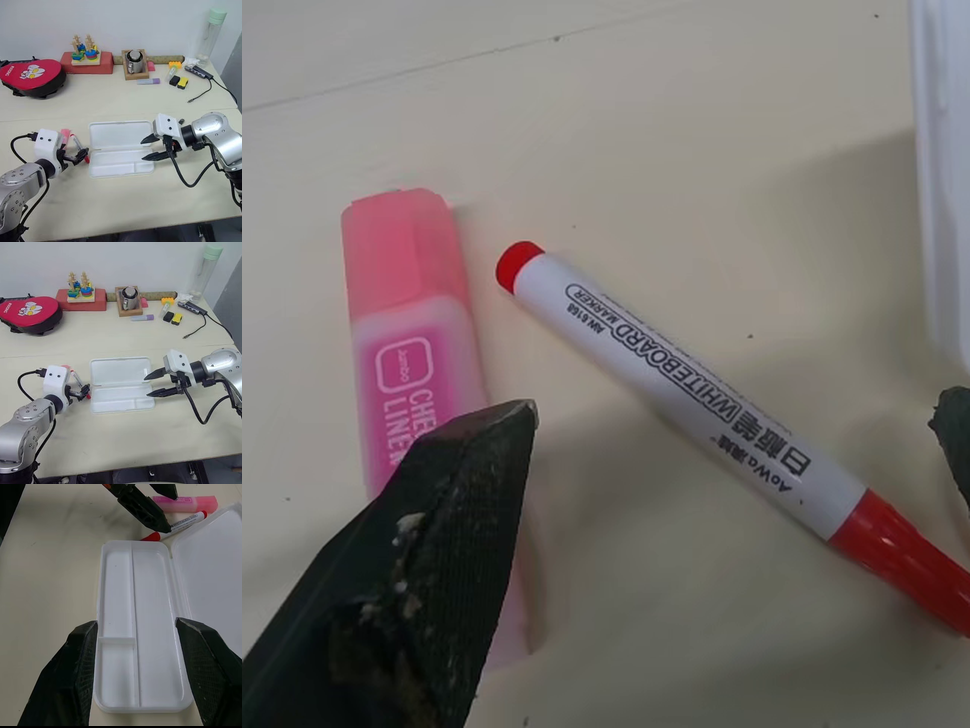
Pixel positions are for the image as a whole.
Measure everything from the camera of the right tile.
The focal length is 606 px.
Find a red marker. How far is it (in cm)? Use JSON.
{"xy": [723, 431], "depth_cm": 11.9}
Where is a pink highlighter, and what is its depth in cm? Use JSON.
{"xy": [412, 393], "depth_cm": 12.1}
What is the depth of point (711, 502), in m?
0.125
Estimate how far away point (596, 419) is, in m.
0.133
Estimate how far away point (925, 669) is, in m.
0.111
